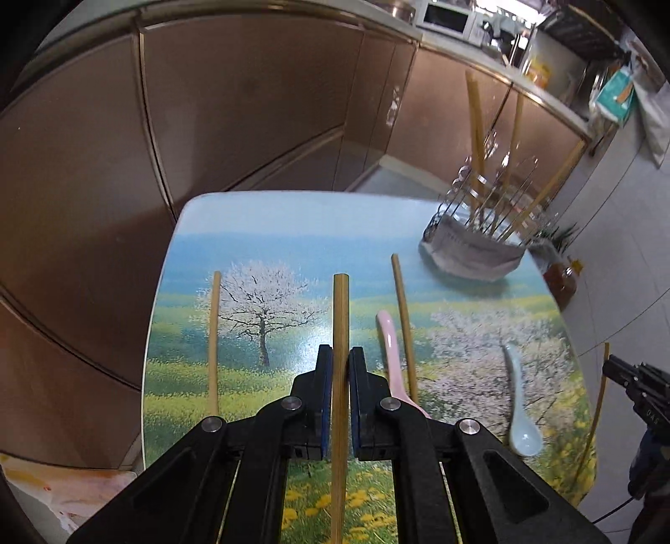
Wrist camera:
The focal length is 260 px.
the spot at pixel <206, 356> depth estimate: 21.4 centimeters.
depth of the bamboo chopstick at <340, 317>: 12.7 centimeters.
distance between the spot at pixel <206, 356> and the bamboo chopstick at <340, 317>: 16.2 centimeters.
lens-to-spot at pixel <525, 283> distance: 35.3 centimeters.
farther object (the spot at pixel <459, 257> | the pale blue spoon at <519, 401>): The spot at pixel <459, 257>.
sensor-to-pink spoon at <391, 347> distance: 25.1 centimeters.
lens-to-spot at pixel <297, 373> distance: 22.4 centimeters.
